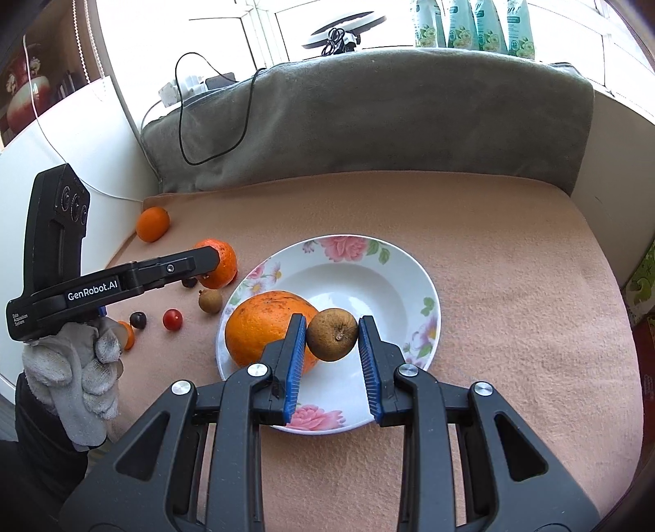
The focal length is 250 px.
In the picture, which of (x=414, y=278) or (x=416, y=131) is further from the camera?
(x=416, y=131)

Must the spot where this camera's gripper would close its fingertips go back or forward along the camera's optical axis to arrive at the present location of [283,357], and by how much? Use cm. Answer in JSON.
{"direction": "back", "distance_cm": 4.3}

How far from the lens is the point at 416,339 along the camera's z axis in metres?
0.16

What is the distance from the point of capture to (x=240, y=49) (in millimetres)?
735

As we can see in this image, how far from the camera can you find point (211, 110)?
322 millimetres

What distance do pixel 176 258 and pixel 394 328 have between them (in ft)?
0.54

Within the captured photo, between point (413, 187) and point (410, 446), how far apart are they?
318mm

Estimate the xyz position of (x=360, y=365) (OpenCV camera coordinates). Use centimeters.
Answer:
(2.3, 8.0, 17.7)

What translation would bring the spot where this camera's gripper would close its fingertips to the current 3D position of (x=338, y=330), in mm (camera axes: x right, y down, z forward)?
(3, -4, -16)

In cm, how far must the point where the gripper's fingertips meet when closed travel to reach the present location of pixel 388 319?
8.1

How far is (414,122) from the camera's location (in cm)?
27.9

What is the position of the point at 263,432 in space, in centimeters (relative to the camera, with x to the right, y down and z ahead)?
(-4.9, 13.2, 15.4)

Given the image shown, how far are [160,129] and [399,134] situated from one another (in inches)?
18.26

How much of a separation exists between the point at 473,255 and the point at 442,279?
4.8 cm

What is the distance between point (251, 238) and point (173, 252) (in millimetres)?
155

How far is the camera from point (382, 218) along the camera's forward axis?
0.977 ft

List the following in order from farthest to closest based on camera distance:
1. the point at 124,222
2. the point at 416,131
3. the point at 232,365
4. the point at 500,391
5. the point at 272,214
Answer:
the point at 124,222, the point at 272,214, the point at 416,131, the point at 232,365, the point at 500,391

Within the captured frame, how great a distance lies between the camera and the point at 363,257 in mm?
234

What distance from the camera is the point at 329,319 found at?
0.387ft

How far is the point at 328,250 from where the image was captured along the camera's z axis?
248mm

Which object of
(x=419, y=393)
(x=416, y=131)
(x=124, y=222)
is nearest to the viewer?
(x=419, y=393)

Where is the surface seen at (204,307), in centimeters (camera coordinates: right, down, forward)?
(-13.4, 5.2, 24.4)

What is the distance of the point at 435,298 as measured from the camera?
0.17 metres

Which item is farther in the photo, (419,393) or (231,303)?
(231,303)

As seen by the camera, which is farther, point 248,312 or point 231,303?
point 231,303

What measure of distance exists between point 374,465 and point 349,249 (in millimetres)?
188

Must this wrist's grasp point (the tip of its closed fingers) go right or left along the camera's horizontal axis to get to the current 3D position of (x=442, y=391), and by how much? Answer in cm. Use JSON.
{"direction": "right", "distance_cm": 3.7}
